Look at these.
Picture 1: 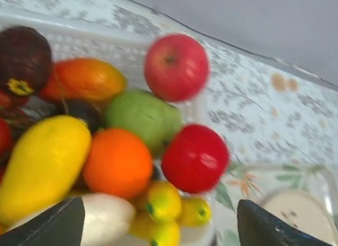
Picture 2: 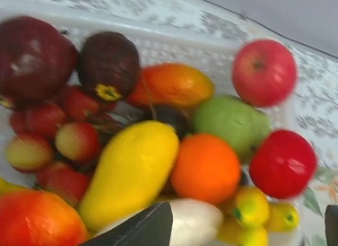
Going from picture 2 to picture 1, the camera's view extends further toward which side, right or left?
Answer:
right
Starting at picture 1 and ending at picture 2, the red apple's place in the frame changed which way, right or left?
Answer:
right
